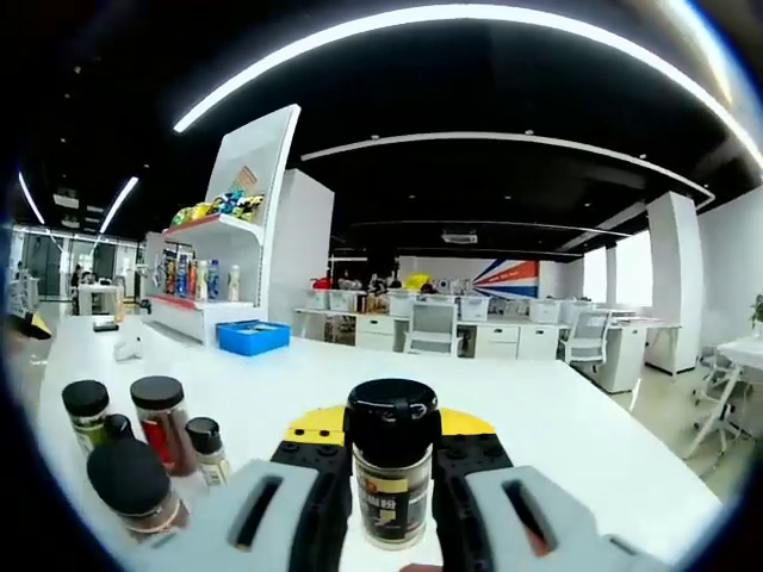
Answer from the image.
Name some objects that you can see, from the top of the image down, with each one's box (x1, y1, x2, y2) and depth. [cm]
white display shelf: [162, 213, 263, 245], 91.3 cm
colorful bottle: [175, 254, 187, 298], 89.1 cm
colorful bottle: [207, 260, 219, 300], 111.1 cm
colorful bottle: [196, 260, 207, 301], 86.0 cm
colorful bottle: [228, 265, 240, 301], 103.4 cm
white storage bin: [305, 288, 329, 310], 274.7 cm
white storage bin: [328, 290, 364, 312], 265.9 cm
white storage bin: [387, 290, 416, 317], 238.0 cm
white storage bin: [459, 296, 490, 322], 220.5 cm
white storage bin: [529, 299, 560, 324], 208.3 cm
white office chair: [404, 301, 460, 356], 231.5 cm
white office chair: [560, 310, 612, 365], 184.4 cm
white drawer cabinet: [356, 315, 395, 336], 247.4 cm
blue plastic tray: [217, 321, 291, 356], 76.2 cm
white drawer cabinet: [517, 324, 559, 360], 199.9 cm
white drawer cabinet: [474, 324, 519, 360], 212.2 cm

